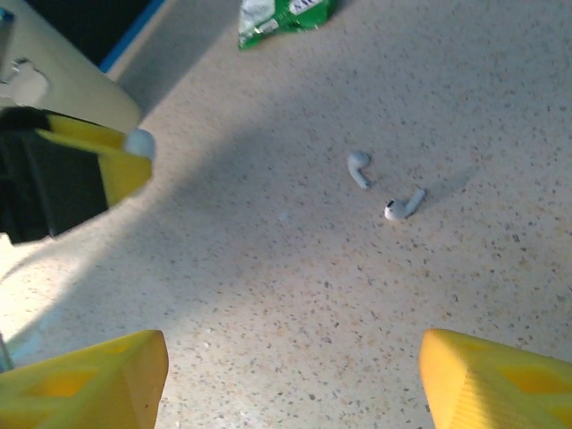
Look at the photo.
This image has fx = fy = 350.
The camera sees pixel 507,117 at a depth of 0.245 m.
Of pixel 283,161 and pixel 16,262, the one in front from the camera's view is pixel 283,161.
The distance of pixel 507,117 from pixel 2,155 is about 0.315 m.
Pixel 2,155 lies at roughly 0.183 m from the camera.
The distance from the camera to pixel 277,298 is 0.266 m.
Pixel 384,229 is at a depth of 0.251 m.
The image puts pixel 275,308 at a depth of 0.263 m.
